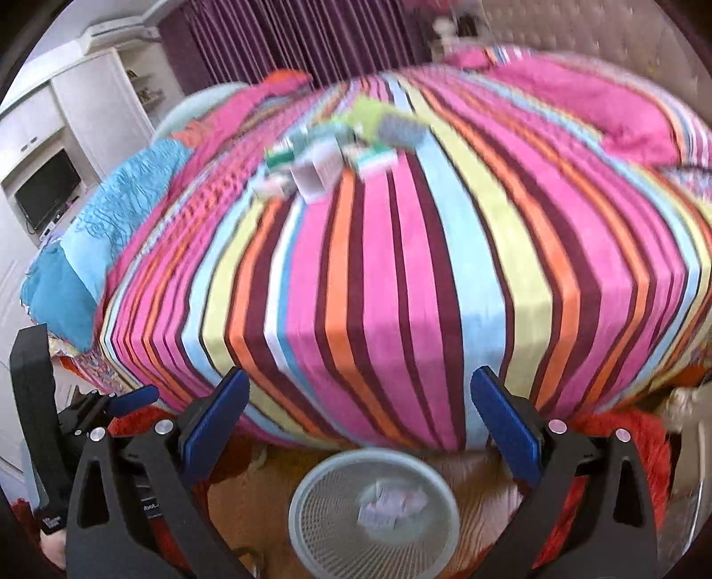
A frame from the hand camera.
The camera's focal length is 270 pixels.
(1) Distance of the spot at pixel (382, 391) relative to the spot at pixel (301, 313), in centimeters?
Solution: around 8.8 cm
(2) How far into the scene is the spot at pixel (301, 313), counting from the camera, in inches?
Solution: around 8.0 in
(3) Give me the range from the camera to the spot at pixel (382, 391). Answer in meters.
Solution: around 0.209 m
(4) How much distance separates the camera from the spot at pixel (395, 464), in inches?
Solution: around 13.0 in
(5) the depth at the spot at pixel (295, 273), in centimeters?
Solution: around 22.5 cm
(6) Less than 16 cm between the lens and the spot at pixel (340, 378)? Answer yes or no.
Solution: no
